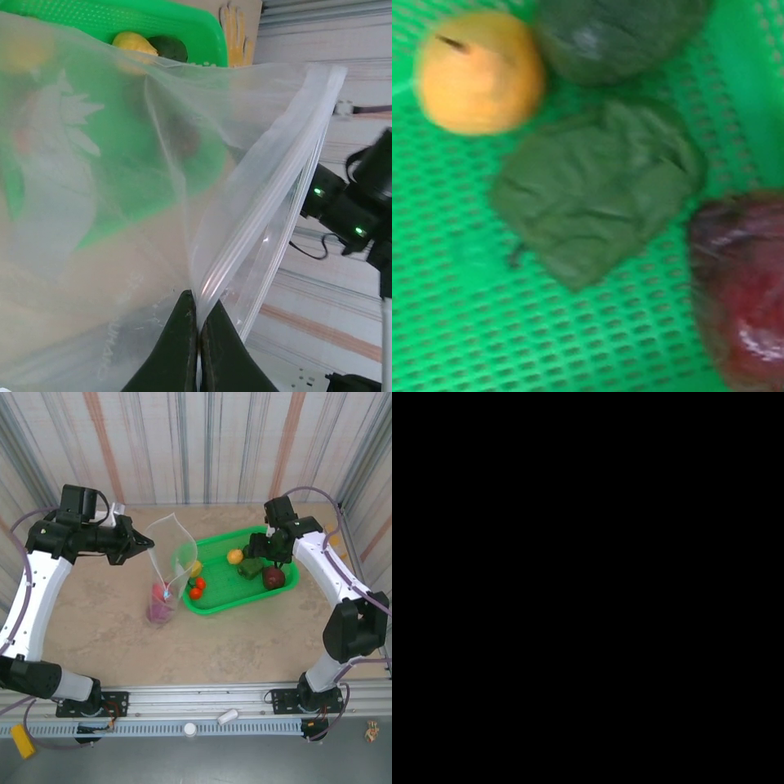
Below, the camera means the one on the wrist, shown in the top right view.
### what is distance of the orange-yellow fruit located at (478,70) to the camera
~208 mm

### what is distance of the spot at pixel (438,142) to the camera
~270 mm

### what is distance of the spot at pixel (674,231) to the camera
~252 mm

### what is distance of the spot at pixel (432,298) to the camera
~272 mm

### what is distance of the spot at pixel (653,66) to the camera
~221 mm

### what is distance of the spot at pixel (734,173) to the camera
~249 mm

